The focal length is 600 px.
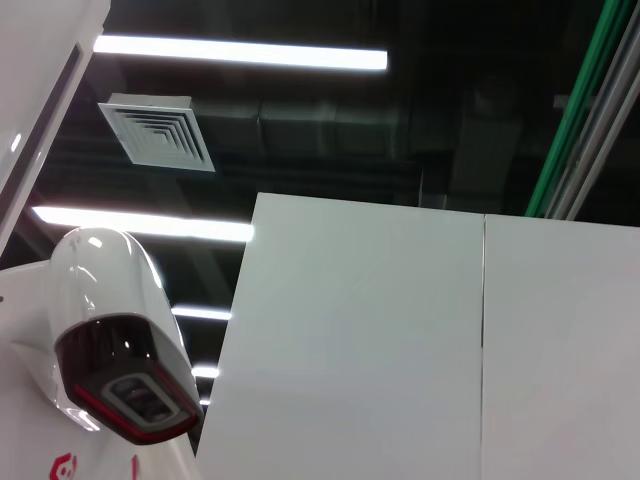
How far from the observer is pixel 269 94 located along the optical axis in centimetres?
294.6

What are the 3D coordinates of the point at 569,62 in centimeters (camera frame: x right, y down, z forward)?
(103.7, -77.0, 261.1)

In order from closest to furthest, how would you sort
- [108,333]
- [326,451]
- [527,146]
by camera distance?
[108,333], [326,451], [527,146]

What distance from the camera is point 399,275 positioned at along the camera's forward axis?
968 mm

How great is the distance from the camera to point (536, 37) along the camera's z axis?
255.5 cm

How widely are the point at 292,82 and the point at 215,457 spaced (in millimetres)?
2284

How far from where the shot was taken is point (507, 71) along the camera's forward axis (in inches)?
105.72

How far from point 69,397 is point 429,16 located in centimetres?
255.6

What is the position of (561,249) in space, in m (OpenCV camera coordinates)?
(0.377, 0.011, 0.980)

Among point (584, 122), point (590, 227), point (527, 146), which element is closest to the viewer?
point (590, 227)

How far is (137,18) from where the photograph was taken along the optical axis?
9.639ft

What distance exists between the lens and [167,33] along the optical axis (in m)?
2.964

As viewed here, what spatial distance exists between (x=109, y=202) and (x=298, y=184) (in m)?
1.291

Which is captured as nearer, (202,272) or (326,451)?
(326,451)

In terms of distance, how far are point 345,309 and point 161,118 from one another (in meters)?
2.348

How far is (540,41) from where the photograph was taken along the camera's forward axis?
8.421ft

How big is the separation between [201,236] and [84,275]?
3.674m

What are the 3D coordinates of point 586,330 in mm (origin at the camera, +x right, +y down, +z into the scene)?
(389, 132, 914)

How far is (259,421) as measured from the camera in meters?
0.867

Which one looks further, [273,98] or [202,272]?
[202,272]

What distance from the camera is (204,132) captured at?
3.134 metres

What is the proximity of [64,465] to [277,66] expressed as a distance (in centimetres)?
264.4

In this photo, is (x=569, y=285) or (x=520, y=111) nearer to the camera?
(x=569, y=285)
